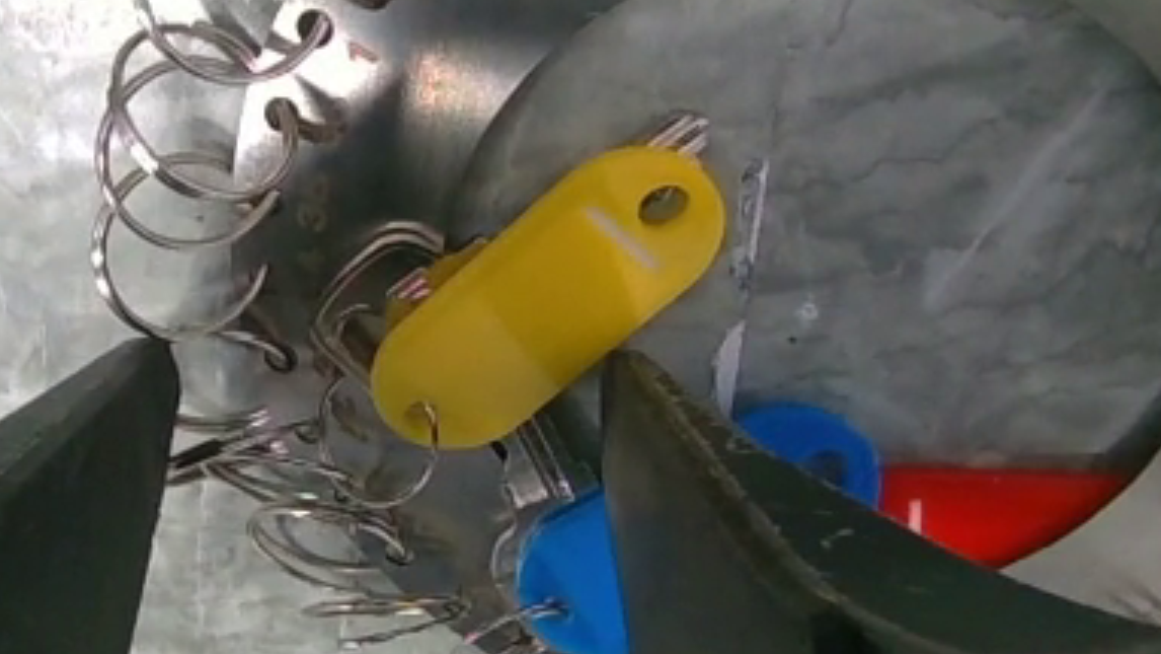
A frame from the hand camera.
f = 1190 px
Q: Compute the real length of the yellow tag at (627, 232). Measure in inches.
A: 2
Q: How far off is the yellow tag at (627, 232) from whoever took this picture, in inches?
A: 5
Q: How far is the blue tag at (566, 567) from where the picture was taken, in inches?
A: 6
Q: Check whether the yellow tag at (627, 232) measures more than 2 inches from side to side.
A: no
